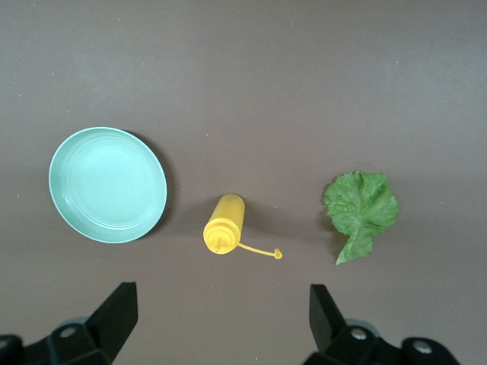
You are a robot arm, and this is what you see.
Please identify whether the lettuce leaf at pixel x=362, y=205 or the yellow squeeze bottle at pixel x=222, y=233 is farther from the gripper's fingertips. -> The lettuce leaf.
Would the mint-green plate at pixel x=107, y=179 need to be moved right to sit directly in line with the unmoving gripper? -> Yep.
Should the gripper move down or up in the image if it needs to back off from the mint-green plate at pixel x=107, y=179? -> Down.
